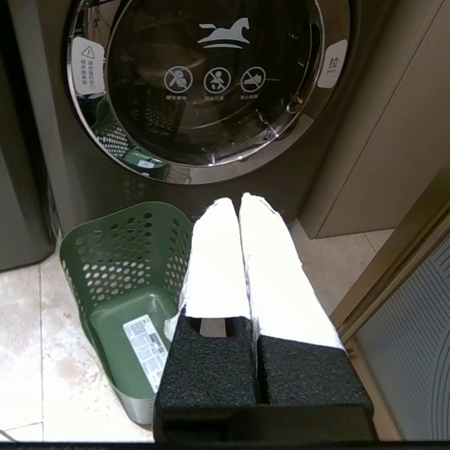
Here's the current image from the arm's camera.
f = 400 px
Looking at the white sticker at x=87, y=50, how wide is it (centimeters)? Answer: 5.1
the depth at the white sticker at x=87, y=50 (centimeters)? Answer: 64.5
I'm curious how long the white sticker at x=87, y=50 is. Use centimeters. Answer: 9.2
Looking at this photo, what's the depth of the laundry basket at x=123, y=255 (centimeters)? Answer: 93.6
